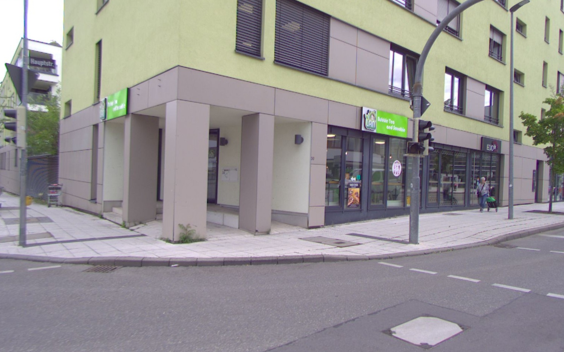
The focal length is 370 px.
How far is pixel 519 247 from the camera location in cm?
867

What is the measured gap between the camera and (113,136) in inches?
528

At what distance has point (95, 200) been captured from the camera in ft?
45.0

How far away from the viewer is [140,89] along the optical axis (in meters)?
10.4

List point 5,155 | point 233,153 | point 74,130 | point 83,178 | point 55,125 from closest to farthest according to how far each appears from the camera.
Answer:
point 233,153 < point 83,178 < point 74,130 < point 55,125 < point 5,155

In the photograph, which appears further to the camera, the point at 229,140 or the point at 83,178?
the point at 83,178

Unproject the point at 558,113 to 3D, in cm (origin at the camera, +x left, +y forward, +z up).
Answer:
(-1275, 1710, 277)

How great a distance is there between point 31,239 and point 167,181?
3.36 meters

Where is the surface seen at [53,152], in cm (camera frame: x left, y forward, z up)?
(1481, 2421, 149)

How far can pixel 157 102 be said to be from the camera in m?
9.50

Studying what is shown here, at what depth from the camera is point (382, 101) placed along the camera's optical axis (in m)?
13.4

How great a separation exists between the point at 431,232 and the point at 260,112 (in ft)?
18.7

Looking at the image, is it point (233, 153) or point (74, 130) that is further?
point (74, 130)

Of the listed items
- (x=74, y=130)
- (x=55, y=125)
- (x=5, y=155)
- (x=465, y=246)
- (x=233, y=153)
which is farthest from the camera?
(x=5, y=155)

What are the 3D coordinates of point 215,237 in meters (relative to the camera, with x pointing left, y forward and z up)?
(1.66, 9.32, -1.48)

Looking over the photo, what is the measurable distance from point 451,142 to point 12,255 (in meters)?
16.3

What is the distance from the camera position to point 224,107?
9737 millimetres

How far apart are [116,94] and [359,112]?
7863 mm

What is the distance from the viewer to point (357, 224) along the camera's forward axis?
1195 cm

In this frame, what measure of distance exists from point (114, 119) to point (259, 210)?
6.67 m

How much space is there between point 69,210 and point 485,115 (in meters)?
19.9

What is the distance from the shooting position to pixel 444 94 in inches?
758
